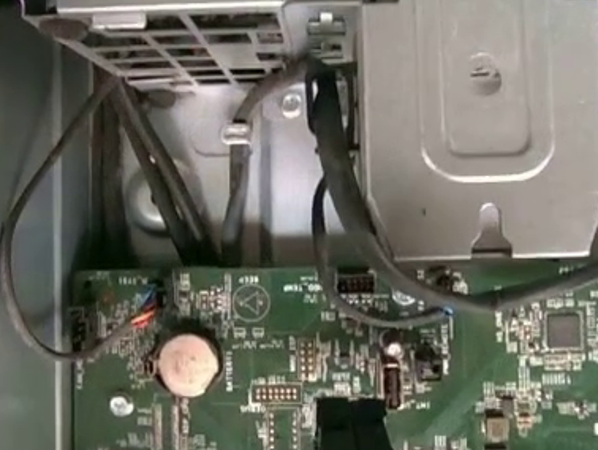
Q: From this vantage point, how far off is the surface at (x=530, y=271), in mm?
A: 205 millimeters
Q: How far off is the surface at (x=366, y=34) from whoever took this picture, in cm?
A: 12.5 centimeters
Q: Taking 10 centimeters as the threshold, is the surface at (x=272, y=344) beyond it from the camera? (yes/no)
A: Yes
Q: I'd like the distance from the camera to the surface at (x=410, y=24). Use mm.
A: 125 millimeters
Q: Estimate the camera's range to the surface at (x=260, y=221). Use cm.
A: 22.4 centimeters
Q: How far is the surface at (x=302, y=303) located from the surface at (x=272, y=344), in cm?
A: 1.7 centimeters
